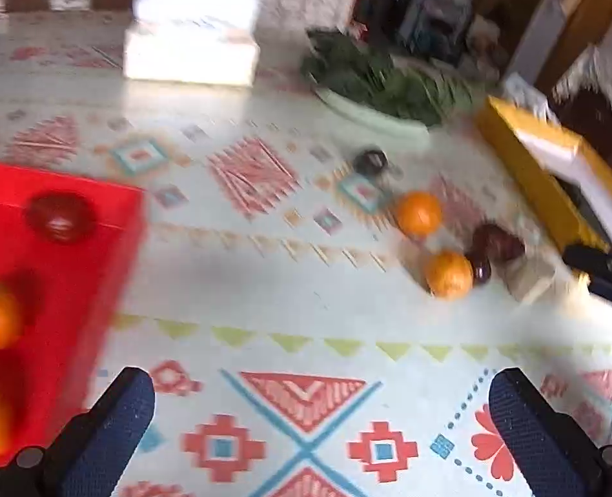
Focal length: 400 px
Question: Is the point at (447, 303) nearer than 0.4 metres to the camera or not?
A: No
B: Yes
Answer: B

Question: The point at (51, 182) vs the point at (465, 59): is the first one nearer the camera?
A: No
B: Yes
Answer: B

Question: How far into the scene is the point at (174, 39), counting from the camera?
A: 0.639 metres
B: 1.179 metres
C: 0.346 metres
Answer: C

